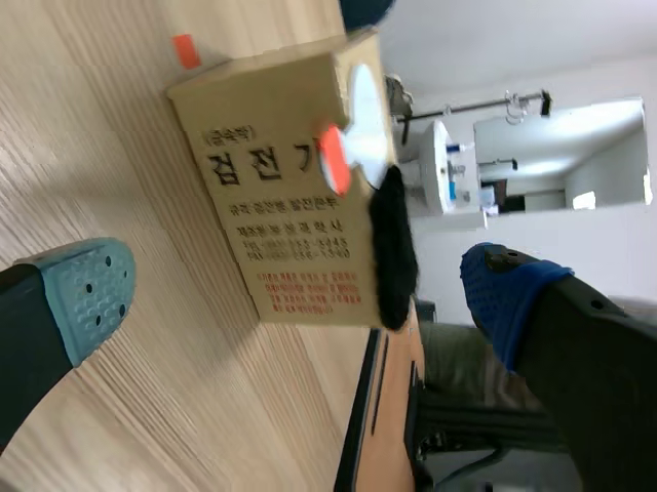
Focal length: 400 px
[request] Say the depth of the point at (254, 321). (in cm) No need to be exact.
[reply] Approximately 32 cm.
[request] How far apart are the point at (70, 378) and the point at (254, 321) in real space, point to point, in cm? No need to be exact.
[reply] It comes to 15 cm.
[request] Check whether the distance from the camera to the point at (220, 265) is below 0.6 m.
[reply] Yes
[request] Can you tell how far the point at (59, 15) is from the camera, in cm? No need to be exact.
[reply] I'd estimate 18 cm.
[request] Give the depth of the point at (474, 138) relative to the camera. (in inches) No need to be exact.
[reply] Approximately 98 in.
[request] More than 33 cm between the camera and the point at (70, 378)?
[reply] No
